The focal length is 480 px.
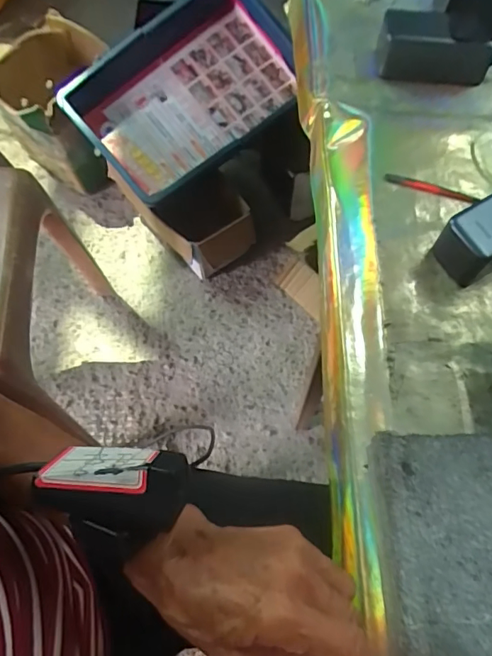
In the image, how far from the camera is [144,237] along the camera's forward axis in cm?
110.2

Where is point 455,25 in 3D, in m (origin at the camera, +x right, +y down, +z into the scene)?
(0.258, -0.367, 0.604)

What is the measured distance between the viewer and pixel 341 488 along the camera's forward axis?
41.4 cm

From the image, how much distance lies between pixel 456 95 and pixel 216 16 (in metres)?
0.564

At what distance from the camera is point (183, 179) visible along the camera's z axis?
3.111ft

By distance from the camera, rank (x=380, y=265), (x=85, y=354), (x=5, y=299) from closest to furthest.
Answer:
(x=380, y=265)
(x=5, y=299)
(x=85, y=354)

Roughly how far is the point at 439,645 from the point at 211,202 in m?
0.806

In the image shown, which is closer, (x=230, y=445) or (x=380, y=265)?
(x=380, y=265)

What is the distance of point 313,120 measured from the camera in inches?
23.04

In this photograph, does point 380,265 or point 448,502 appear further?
point 380,265

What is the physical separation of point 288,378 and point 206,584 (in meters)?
0.768

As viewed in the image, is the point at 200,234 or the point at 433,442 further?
the point at 200,234

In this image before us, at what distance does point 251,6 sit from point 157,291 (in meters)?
0.557

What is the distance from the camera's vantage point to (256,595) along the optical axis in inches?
8.06

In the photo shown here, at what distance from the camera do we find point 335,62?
0.593 metres

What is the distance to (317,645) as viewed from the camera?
19.7 cm

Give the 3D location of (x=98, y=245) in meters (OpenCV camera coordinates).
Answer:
(-0.315, -0.175, 1.099)

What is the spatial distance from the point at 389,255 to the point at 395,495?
0.240m

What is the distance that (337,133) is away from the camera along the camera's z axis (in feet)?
1.790

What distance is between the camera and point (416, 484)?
12.75 inches

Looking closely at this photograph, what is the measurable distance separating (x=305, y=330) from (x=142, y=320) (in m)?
0.342

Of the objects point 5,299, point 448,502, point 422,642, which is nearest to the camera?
point 422,642

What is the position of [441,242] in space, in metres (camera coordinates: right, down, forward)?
(0.183, -0.080, 0.444)
